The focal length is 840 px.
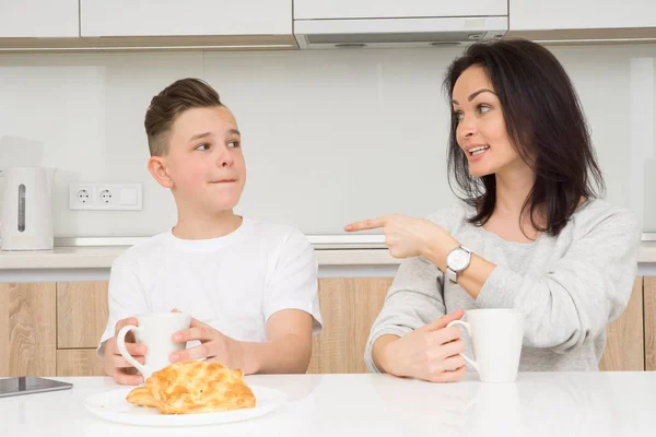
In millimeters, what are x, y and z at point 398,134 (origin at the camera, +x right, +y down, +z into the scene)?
(251, -298, 2980)

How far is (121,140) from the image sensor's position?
297 centimetres

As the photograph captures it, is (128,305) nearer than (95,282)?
Yes

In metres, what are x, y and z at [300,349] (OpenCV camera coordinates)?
(-0.05, 0.22, 1.40)

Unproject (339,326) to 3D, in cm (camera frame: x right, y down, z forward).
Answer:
(3, 31, 244)

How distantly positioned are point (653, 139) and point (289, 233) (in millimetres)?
1821

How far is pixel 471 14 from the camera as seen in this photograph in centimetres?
262

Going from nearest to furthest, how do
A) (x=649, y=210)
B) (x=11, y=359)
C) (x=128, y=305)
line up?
(x=128, y=305) < (x=11, y=359) < (x=649, y=210)

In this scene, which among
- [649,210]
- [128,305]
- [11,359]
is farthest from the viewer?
[649,210]

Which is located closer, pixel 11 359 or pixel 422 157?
pixel 11 359

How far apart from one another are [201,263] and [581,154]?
703 millimetres

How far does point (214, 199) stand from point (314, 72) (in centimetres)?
154

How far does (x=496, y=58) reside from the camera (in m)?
1.46

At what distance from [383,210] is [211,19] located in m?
0.88

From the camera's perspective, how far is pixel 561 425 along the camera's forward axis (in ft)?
2.57

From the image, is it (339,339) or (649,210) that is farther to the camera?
(649,210)

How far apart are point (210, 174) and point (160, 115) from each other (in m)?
0.19

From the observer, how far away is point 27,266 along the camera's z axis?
7.95ft

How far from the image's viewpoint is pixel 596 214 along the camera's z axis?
1376mm

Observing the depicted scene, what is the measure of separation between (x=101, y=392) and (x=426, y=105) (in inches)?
85.9

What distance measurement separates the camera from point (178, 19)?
2.65m

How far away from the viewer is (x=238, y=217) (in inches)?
64.7

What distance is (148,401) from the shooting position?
0.85 meters
